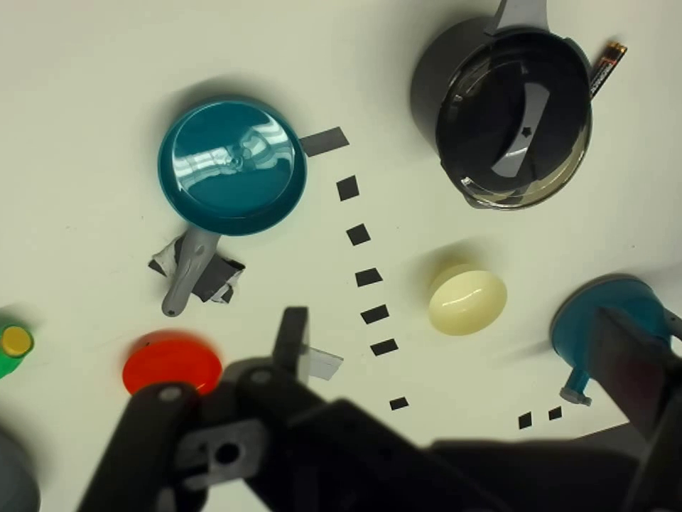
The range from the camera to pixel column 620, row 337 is 141 mm.
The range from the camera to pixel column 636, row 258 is 560 mm.
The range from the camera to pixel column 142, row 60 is 376 mm.
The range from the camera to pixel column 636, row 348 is 133 mm.
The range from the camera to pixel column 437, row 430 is 662 mm.
